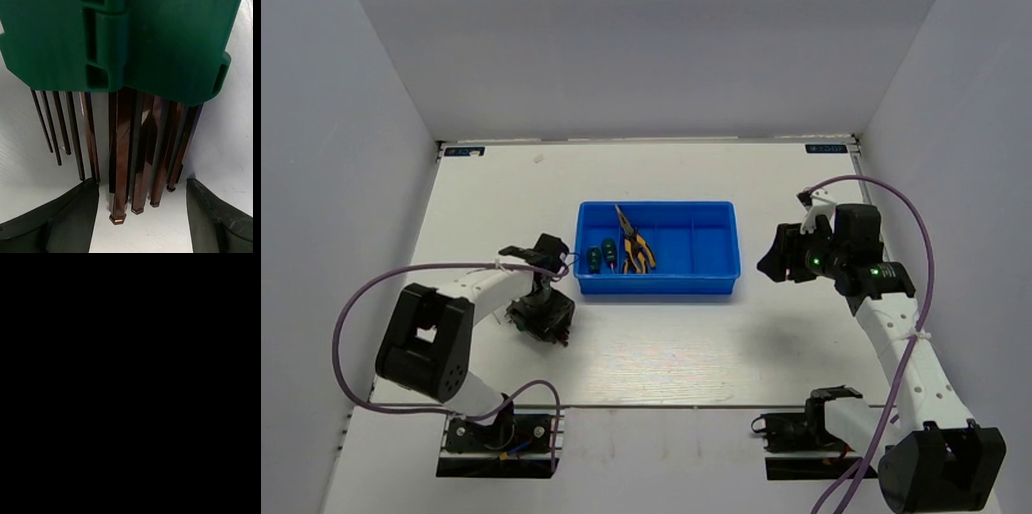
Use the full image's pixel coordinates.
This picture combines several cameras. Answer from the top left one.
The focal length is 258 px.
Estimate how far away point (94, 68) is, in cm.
8.7
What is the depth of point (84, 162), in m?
0.14
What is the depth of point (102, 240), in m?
0.20
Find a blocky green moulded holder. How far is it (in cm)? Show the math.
Location: (162, 41)
Opposite edges: (0, 50), (223, 50)
Apparent size = 223 − 0 = 223 px
Physical size ≈ 7.5 cm
Distance = focal length × physical size ÷ apparent size = 258 × 7.5 ÷ 223 = 8.7 cm
